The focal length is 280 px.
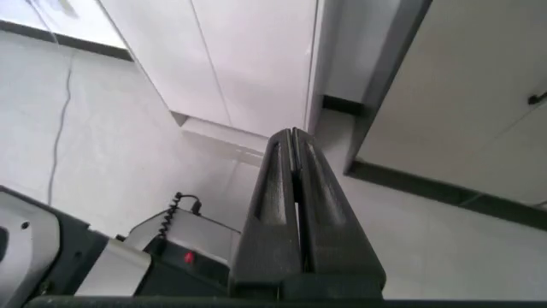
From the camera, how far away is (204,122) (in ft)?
4.34

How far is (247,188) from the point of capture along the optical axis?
118.6cm

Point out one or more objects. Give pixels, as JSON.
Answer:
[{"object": "floor", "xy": [128, 146]}]
